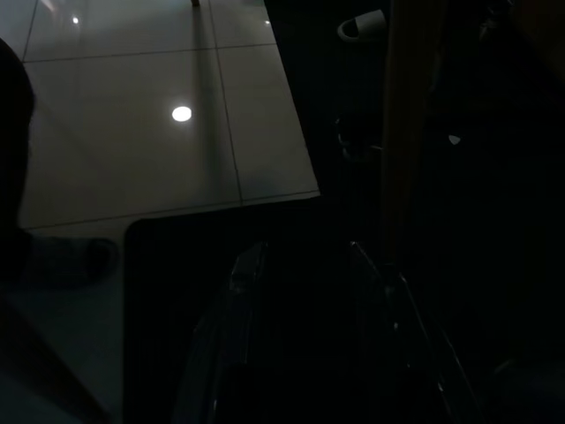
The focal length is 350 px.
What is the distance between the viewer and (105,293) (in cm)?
74.4

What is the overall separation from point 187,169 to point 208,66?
1.253 ft

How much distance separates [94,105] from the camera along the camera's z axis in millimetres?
996

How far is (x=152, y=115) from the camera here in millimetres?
992

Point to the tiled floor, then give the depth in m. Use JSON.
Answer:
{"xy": [131, 114], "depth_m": 0.990}

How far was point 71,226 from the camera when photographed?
0.823 m

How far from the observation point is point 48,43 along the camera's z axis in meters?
1.099

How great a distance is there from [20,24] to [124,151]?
65.3 centimetres

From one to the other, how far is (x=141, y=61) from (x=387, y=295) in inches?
47.60

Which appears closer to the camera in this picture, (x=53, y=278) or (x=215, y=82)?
(x=53, y=278)

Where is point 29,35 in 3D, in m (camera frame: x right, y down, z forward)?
(-0.799, -0.561, 1.118)

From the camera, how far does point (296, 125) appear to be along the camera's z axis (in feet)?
3.263

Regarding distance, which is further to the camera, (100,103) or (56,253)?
(100,103)

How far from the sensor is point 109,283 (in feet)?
2.476

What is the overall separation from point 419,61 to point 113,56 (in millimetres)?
1035

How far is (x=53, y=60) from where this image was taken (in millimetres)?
1064

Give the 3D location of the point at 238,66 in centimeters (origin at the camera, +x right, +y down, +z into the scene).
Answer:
(-13.6, -45.4, 110.0)
